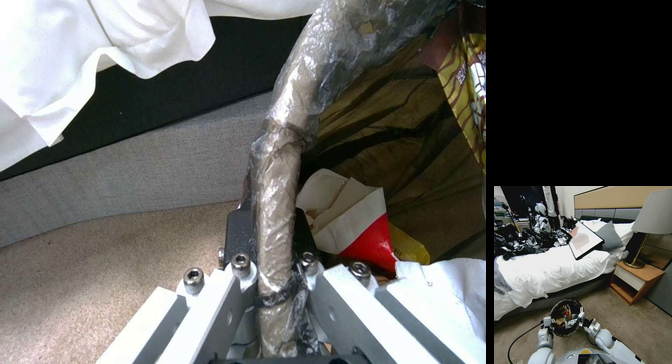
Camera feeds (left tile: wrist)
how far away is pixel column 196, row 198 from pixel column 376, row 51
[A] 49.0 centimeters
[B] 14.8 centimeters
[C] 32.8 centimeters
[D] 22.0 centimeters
A
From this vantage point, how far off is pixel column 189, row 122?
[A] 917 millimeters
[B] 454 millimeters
B
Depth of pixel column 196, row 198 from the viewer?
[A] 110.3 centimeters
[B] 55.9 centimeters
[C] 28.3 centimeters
B
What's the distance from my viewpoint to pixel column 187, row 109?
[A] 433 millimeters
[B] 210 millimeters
A
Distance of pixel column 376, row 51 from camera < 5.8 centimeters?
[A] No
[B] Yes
A
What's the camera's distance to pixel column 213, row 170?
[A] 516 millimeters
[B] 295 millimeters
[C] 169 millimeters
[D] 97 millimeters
A
